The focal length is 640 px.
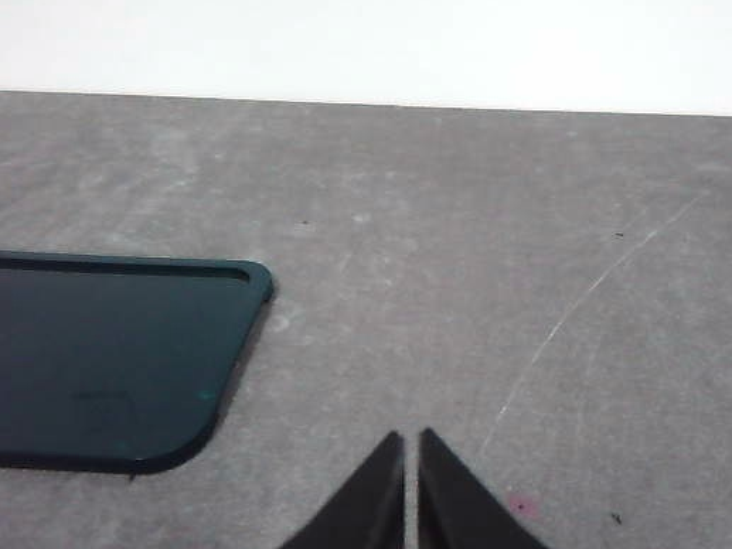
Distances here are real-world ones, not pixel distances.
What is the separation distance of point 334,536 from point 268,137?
0.559 meters

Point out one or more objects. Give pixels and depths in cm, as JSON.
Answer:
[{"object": "dark tray", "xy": [78, 358], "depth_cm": 32.8}]

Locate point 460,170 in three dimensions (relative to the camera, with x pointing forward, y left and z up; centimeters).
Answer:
(54.3, -8.1, 8.9)

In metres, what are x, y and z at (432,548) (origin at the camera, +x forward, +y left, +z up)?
(0.099, -0.010, -0.043)

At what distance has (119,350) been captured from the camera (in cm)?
33.3

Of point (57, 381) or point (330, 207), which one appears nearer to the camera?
point (57, 381)

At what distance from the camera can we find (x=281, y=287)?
388 millimetres

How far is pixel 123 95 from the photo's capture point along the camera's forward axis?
0.717 m

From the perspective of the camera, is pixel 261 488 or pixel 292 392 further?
pixel 292 392

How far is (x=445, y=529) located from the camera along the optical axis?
85mm

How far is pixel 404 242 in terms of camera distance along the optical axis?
0.435 meters

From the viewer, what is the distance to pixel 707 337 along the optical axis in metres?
0.340

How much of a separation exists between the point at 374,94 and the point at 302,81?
0.076 meters

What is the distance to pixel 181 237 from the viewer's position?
1.452 feet

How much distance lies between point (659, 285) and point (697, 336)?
5.1 cm

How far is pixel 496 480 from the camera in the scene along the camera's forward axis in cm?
25.9

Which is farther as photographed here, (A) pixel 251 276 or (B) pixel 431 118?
(B) pixel 431 118

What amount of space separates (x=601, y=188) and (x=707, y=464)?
0.293m
